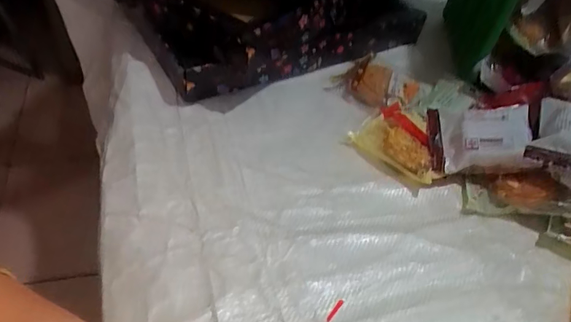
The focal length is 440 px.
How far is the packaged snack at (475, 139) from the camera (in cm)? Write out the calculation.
Opposite edges: (430, 142), (532, 137)
Physical size: about 12.3 cm
Apparent size = sqrt((532 - 430)^2 + (142 - 137)^2) = 102 px
Depth = focal length * physical size / apparent size = 440 * 12.3 / 102 = 53.1 cm
